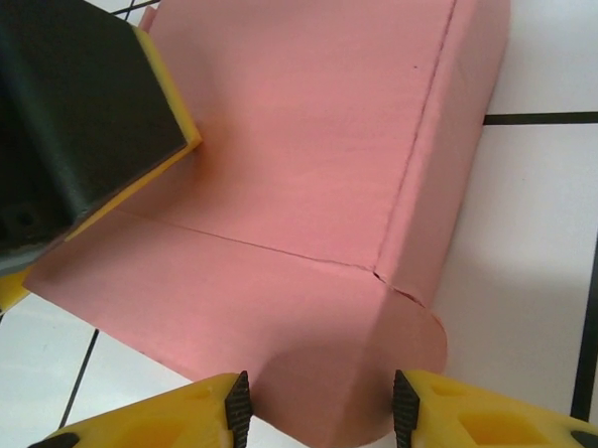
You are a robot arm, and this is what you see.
Prompt: what's the forward distance to the pink paper box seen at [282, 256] from the fingertips along the tool axis
Response: ~0.023 m

Prompt: How far must the end effector travel sideways and vertically to aim directly at the pink paper box?
Response: 0.010 m left and 0.024 m up

